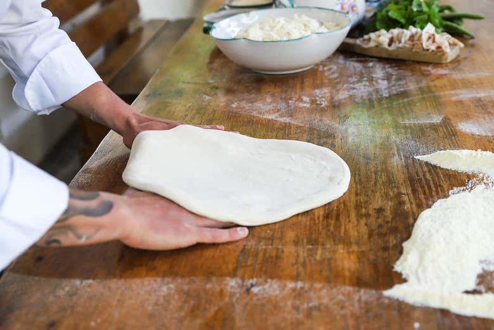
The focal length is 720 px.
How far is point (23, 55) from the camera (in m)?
1.213
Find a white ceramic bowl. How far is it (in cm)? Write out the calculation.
Location: (283, 49)
Edge pixels: (216, 44), (345, 36)
Apparent size = sqrt((345 - 216)^2 + (44 - 36)^2) = 129 px
Actual size: about 24.7 cm
Distance = focal length * actual size / apparent size = 720 * 24.7 / 129 = 137.9 cm
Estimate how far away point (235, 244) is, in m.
0.985
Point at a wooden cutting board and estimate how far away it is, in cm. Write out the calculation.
Location: (400, 52)
Edge pixels: (339, 47), (455, 57)
Apparent size = sqrt((455 - 339)^2 + (57 - 47)^2) = 116 px
Actual size: about 23.4 cm
Distance = focal length * actual size / apparent size = 720 * 23.4 / 116 = 145.2 cm
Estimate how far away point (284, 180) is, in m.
1.067
